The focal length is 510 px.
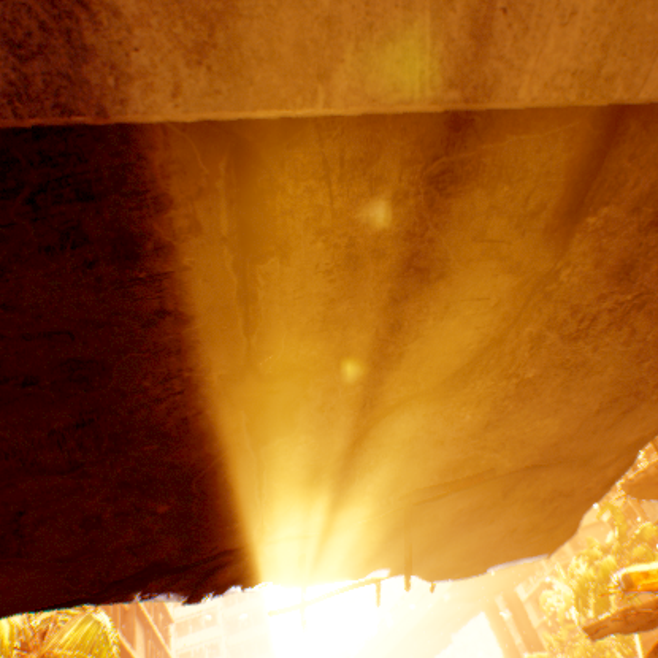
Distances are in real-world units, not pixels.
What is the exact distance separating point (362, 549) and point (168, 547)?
1.07 m

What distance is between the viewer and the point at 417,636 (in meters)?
68.0

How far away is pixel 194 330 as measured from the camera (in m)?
1.34

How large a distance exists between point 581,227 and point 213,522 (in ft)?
5.71

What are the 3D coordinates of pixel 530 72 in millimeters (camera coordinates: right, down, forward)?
(295, -376, 702)

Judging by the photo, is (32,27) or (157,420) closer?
(32,27)

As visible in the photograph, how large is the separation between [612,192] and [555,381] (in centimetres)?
93

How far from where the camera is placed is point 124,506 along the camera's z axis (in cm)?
194

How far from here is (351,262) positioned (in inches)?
52.2

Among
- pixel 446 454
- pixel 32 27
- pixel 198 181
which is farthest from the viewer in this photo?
pixel 446 454

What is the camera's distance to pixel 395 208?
122cm

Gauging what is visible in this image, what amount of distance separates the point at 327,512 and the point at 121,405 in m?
1.20

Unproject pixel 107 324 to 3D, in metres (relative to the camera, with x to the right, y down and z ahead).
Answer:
(-0.53, -0.02, 1.27)

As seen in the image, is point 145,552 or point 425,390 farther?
point 145,552

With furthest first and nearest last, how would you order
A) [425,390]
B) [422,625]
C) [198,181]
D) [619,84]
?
1. [422,625]
2. [425,390]
3. [198,181]
4. [619,84]

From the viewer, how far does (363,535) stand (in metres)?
2.70

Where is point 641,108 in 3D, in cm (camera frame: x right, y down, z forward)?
(77, -54, 117)

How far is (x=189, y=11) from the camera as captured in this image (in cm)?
55

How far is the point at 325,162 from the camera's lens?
108 cm

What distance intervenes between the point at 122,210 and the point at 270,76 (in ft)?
1.89

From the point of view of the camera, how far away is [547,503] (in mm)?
3270

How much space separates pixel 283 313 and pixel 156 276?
334 millimetres

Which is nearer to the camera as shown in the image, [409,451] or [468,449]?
[409,451]
